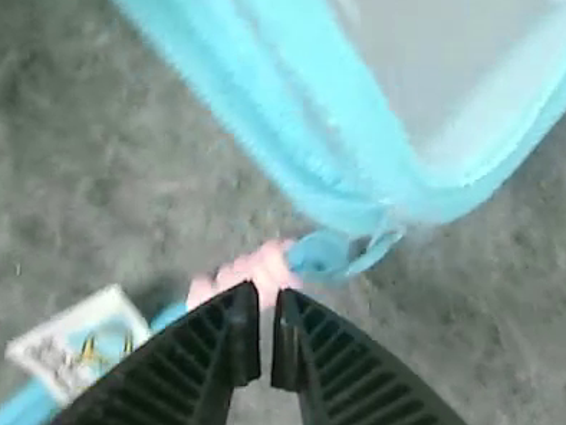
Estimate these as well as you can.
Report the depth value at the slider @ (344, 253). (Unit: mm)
185mm
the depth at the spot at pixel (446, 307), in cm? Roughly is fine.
20cm
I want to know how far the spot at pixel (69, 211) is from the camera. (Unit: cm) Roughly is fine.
18cm
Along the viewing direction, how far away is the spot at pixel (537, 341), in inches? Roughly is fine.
8in
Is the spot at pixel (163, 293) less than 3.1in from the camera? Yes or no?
No
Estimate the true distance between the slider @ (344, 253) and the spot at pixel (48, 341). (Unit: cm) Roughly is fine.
8cm
